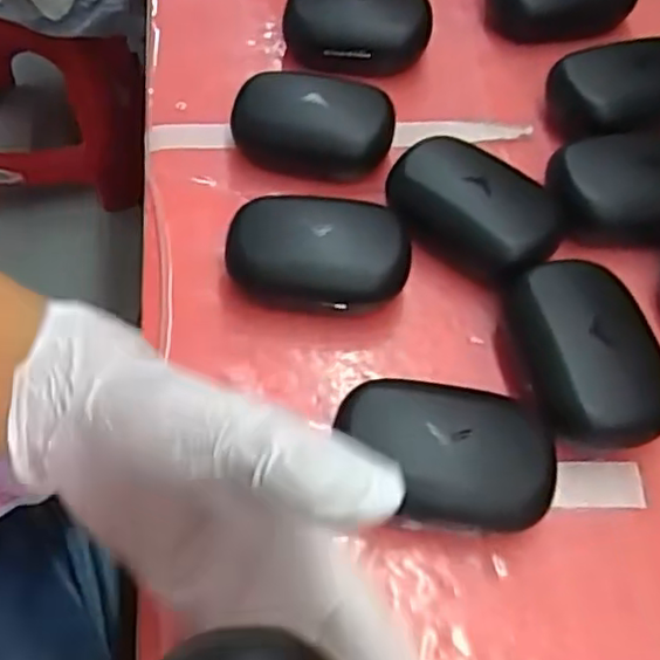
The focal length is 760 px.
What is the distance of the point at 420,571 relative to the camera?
0.311 meters

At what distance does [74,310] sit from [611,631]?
0.234 metres

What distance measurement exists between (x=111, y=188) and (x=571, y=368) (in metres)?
1.083

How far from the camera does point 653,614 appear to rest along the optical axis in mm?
314

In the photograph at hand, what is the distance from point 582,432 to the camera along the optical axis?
0.330 m

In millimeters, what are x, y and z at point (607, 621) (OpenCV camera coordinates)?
(104, 111, 310)

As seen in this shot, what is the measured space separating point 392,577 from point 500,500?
0.053 metres

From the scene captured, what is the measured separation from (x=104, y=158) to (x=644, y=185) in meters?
1.043

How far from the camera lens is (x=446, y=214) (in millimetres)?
373

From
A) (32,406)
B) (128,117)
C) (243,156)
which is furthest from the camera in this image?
(128,117)

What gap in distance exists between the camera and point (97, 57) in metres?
1.456

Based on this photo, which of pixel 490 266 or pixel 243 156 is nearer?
pixel 490 266

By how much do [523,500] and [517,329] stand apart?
8.4cm

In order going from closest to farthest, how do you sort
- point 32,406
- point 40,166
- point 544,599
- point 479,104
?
point 32,406
point 544,599
point 479,104
point 40,166

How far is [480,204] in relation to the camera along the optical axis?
0.368 meters

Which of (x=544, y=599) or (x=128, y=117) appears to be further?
(x=128, y=117)

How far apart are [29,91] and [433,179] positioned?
1.422m

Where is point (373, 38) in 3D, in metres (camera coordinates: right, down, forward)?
(0.024, -0.169, 0.438)

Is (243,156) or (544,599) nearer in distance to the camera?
(544,599)

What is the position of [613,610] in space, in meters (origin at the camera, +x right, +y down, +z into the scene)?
(0.107, 0.107, 0.313)

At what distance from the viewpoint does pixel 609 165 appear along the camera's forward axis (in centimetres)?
39.1

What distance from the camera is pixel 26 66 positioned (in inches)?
59.06

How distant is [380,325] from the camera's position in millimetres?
373
